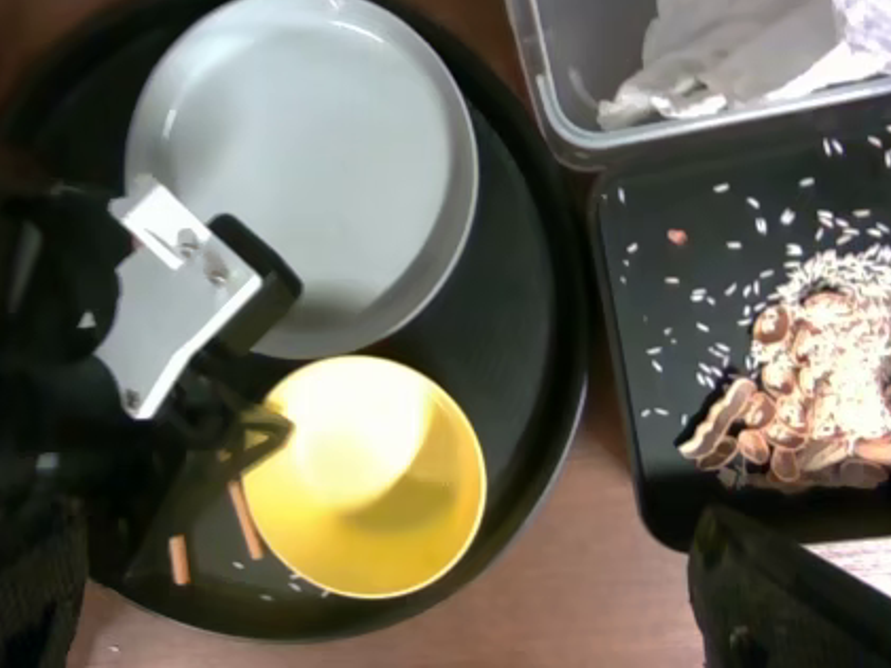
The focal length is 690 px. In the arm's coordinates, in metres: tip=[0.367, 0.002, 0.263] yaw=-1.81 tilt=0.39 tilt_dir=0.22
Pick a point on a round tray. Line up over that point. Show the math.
Round tray: at (496, 339)
Going straight down, the gripper lands at: (478, 313)
Gap right in the image ≈ 0.009 m
Gap up in the image ≈ -0.013 m
Image right, in the arm's axes = (cos(yaw), sin(yaw)) = (cos(-1.81), sin(-1.81)) = (-0.237, -0.972)
Image up, in the arm's axes = (-sin(yaw), cos(yaw)) = (0.972, -0.237)
Move = gap right × image right + gap up × image up = 0.009 × (-0.237, -0.972) + (-0.013) × (0.972, -0.237) = (-0.015, -0.006) m
Target = tip + move = (0.367, 0.002) + (-0.015, -0.006) = (0.352, -0.004) m
Length of the move = √((-0.015)² + (-0.006)²) = 0.016 m
Lined up to begin with (within 0.02 m)? 0.016 < 0.02, so yes
